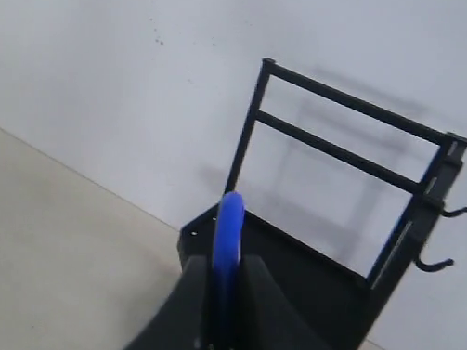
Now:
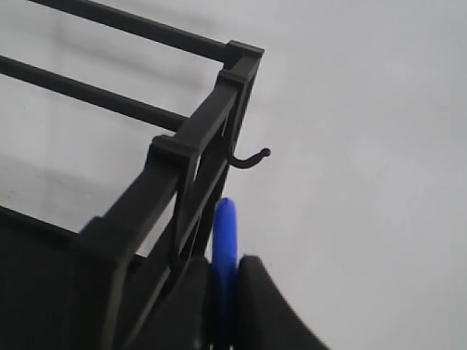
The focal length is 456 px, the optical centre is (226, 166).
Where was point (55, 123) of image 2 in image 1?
[286, 161]
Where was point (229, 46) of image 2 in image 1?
[446, 136]
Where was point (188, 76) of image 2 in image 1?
[396, 143]
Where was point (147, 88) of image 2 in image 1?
[361, 147]
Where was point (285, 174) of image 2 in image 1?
[464, 228]
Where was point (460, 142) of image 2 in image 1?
out of view
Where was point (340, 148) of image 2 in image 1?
out of view
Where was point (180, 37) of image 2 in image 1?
[411, 126]
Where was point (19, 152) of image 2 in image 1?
[255, 177]
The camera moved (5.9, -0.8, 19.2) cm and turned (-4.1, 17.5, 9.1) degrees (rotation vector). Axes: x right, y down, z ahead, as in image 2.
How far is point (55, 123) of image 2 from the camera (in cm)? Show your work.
Match in image 1: (286, 161)
Lens distortion: small
With the camera's turn undone = (286, 161) rotated by (4.1, -17.5, -9.1) degrees = (142, 130)
Shift in x = 142 − 55 = 87 px
Pixels from centre = 142 − 226 = -84 px
Depth = (focal length × move right − pixels from centre × move ahead) ÷ shift = (456 × 5.9 − (-84) × 19.2) ÷ 87 = (2690.4 − (-1612.8)) ÷ 87 = 4303.2 ÷ 87 = 49.5 cm
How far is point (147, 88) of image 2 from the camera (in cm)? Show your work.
Match in image 1: (361, 147)
Lens distortion: small
With the camera's turn undone = (361, 147) rotated by (4.1, -17.5, -9.1) degrees = (212, 106)
Shift in x = 212 − 147 = 65 px
Pixels from centre = 212 − 226 = -14 px
Depth = (focal length × move right − pixels from centre × move ahead) ÷ shift = (456 × 5.9 − (-14) × 19.2) ÷ 65 = (2690.4 − (-268.8)) ÷ 65 = 2959.2 ÷ 65 = 45.5 cm
